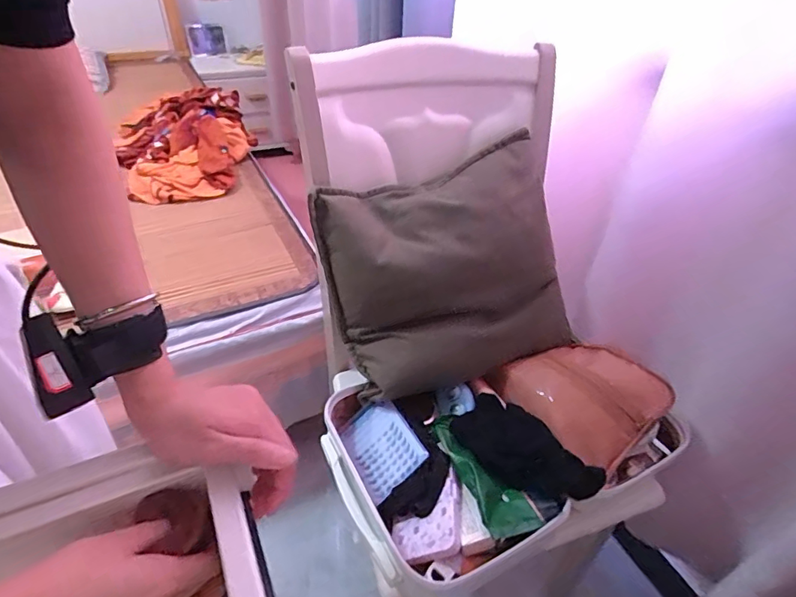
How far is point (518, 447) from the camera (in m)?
0.61
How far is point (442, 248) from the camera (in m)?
0.66
